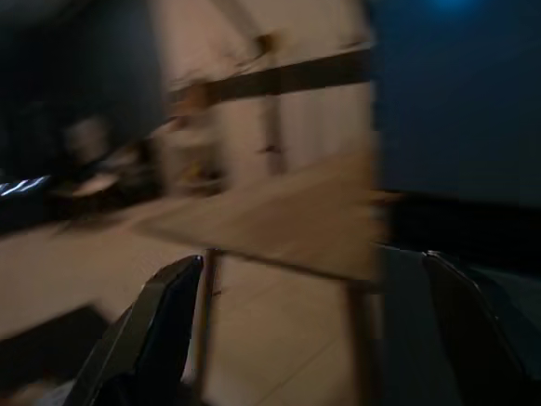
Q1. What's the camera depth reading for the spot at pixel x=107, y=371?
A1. approximately 6.8 cm

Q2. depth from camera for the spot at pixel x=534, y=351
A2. approximately 6.8 cm

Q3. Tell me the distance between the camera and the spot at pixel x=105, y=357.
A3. approximately 7.1 cm

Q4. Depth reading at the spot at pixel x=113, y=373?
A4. approximately 6.7 cm

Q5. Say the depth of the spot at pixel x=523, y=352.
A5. approximately 6.8 cm

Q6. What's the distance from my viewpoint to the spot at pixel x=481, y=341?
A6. approximately 7.7 cm

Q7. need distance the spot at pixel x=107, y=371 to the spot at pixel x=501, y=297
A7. approximately 8.0 cm

